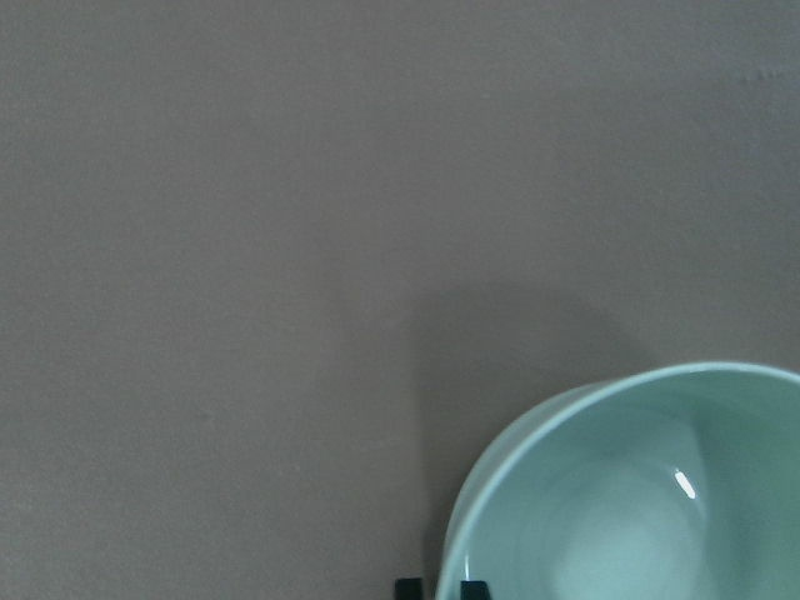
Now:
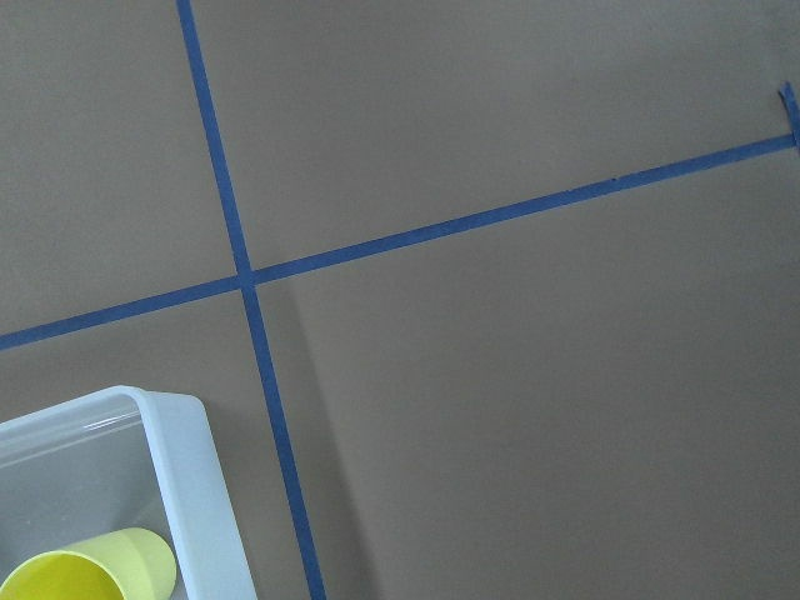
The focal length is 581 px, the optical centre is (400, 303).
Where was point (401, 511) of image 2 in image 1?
out of view
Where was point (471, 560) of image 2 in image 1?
out of view
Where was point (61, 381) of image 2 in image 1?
out of view
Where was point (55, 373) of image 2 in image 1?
out of view
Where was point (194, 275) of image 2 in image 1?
out of view
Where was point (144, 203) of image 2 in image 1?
out of view
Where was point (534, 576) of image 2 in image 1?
out of view
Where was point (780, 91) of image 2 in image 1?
out of view
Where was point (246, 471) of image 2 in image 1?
out of view
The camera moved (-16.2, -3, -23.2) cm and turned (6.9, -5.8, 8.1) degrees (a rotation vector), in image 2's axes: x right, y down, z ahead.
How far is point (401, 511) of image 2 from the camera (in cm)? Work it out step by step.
Match in image 1: out of view, so can't triangulate
Depth by eye ≈ 38.5 cm
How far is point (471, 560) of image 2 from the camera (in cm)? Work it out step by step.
Match in image 1: out of view, so can't triangulate
Depth by eye ≈ 38.0 cm
